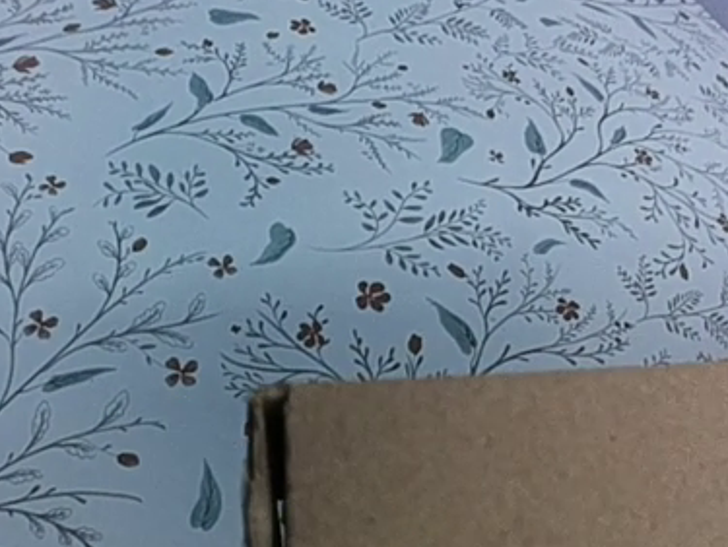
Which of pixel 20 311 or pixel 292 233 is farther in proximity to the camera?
pixel 292 233

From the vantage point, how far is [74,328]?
0.251 meters

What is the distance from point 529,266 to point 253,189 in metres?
0.145

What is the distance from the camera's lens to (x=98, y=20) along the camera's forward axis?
0.361 metres

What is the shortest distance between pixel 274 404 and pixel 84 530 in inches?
7.62

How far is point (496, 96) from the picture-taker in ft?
1.352

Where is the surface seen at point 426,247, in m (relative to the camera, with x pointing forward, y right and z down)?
(0.325, 0.031, -0.013)

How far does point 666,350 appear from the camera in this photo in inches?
13.13

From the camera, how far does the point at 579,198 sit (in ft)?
1.246

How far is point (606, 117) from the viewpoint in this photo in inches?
17.22

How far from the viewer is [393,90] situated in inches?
15.26

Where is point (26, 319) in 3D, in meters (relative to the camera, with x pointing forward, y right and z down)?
(0.248, -0.139, 0.018)

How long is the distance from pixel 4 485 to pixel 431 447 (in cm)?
21.4

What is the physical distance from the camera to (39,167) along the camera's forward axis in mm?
291

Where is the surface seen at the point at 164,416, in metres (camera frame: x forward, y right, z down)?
(0.242, -0.077, 0.055)

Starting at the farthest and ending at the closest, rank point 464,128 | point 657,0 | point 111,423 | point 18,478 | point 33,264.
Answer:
1. point 657,0
2. point 464,128
3. point 33,264
4. point 111,423
5. point 18,478

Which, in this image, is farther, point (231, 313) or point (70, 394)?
point (231, 313)

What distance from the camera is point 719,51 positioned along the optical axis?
57.9cm

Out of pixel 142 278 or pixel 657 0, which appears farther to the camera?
pixel 657 0

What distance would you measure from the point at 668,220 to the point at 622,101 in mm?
111

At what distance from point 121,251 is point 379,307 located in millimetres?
118

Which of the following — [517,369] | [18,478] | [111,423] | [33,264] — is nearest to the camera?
[18,478]

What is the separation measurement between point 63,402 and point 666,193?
0.379 metres
